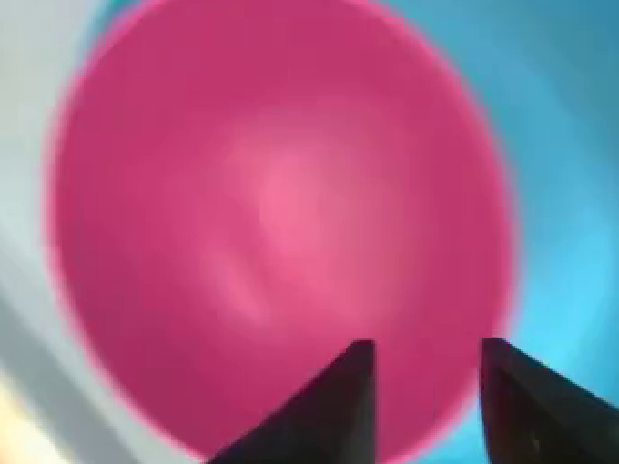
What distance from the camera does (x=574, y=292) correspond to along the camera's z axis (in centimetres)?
21.1

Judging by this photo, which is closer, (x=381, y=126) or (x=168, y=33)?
(x=168, y=33)

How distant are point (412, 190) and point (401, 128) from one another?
0.022 meters

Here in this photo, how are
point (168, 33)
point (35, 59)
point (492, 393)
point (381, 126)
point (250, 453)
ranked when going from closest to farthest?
point (250, 453)
point (492, 393)
point (168, 33)
point (381, 126)
point (35, 59)

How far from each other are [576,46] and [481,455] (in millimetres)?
163

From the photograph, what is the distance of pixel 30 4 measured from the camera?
0.295 m

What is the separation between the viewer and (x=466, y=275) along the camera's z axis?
0.187 metres

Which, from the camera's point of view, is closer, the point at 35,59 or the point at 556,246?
the point at 556,246

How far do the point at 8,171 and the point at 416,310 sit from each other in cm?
23.0

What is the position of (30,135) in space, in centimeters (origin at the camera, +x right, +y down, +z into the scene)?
(-13.6, -4.7, 31.0)

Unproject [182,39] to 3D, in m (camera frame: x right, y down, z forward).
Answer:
(-0.036, -0.055, 0.178)

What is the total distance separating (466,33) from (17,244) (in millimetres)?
252

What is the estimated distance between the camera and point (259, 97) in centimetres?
20.0

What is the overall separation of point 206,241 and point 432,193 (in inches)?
3.24

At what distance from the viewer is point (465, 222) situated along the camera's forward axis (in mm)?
189

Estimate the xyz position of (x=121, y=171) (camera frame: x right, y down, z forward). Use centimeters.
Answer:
(-6.0, -1.9, 20.2)

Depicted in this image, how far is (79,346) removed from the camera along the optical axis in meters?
0.325

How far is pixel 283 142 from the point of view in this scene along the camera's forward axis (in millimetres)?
212

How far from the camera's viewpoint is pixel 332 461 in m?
0.062

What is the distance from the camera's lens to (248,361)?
21.4 cm

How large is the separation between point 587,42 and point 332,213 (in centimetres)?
10.5

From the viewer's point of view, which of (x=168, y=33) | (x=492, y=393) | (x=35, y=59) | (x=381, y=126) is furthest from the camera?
(x=35, y=59)

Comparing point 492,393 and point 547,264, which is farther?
point 547,264
